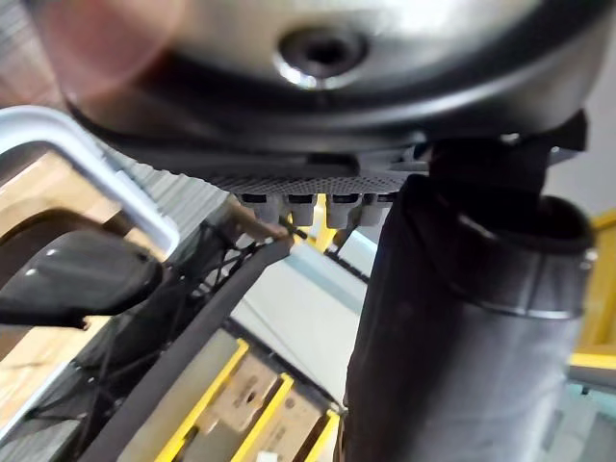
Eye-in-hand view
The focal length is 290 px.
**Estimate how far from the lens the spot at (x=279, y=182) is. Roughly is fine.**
8 cm or so.

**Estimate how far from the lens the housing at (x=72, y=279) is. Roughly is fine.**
37 cm or so.

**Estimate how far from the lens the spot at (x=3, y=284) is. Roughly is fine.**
29 cm or so.

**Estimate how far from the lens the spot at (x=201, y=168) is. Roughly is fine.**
6 cm or so.

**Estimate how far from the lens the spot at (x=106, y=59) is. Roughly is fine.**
4 cm or so.

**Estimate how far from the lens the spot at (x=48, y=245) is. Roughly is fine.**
31 cm or so.

